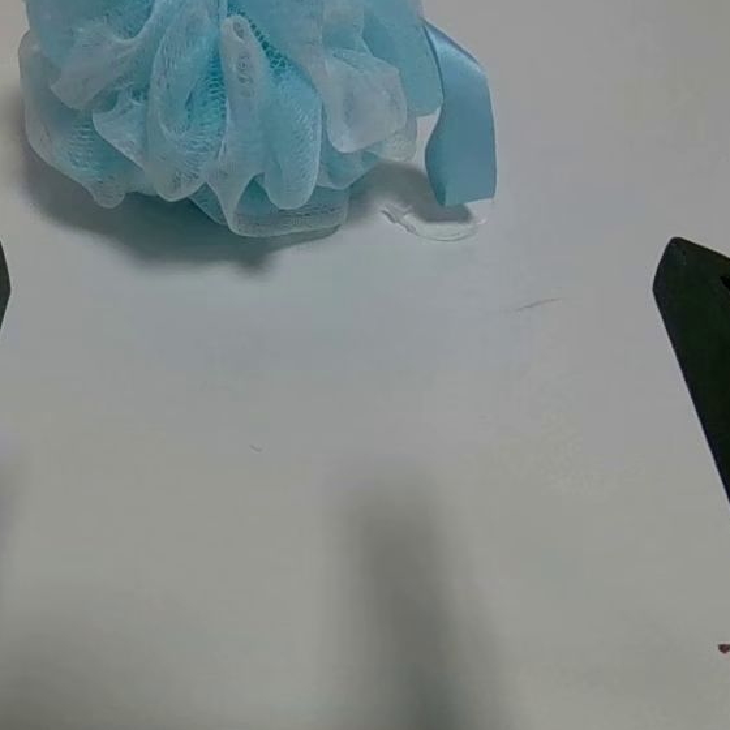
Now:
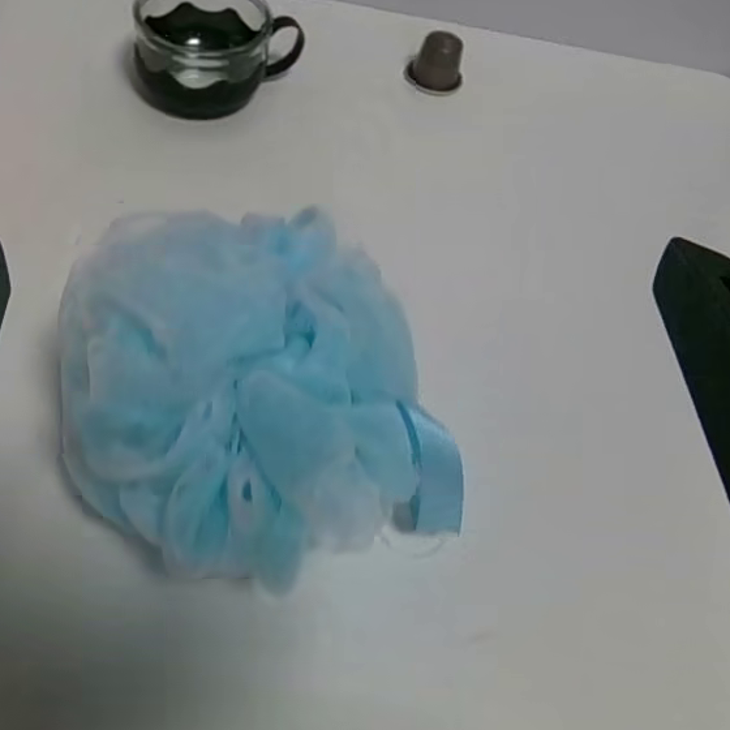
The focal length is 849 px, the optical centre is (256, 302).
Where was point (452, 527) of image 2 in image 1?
[486, 194]
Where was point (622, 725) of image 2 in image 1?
hidden
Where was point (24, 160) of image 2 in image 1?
out of view
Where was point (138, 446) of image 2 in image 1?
[109, 6]
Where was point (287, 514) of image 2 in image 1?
[292, 73]
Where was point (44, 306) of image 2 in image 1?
[2, 73]
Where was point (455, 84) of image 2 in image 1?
out of view
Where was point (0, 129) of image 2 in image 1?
out of view
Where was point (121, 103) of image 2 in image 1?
out of view
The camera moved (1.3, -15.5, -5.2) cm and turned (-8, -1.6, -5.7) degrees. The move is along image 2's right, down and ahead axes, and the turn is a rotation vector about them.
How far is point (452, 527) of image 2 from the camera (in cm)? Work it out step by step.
Same point in image 1: (486, 194)
Lens distortion: small
Without the rotation = (486, 194) rotated by (8, 1.6, 5.7) degrees = (534, 95)
Shift in y = 95 − 527 = -432 px
Pixels from centre = 95 − 302 = -207 px
Depth = (focal length × move down − pixels from centre × move ahead) ÷ shift = (849 × (-15.5) − (-207) × (-5.2)) ÷ (-432) = (-13159.5 − 1076.4) ÷ (-432) = -14235.9 ÷ (-432) = 33.0 cm
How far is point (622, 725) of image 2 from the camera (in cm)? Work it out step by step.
Same point in image 1: hidden, so can't triangulate
Depth by eye ≈ 30.5 cm
